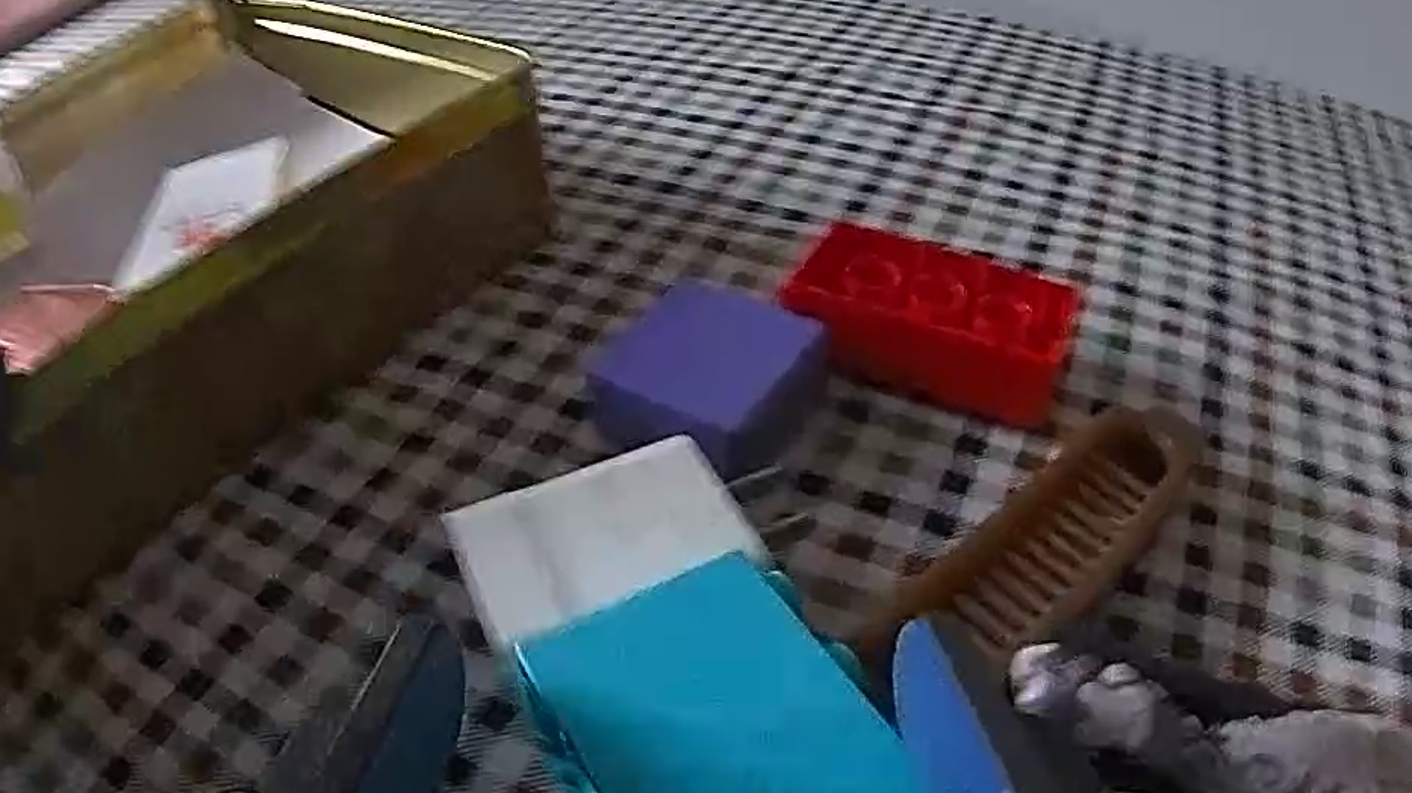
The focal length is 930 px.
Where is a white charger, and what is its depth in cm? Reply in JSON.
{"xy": [604, 545], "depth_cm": 15.2}
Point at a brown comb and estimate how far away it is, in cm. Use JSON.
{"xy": [1057, 539], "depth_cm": 15.6}
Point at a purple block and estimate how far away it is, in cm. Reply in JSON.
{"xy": [707, 371], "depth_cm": 18.6}
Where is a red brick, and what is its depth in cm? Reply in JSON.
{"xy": [934, 294], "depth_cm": 20.6}
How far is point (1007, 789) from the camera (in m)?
0.078
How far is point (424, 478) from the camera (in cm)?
19.3
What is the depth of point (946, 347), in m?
0.191
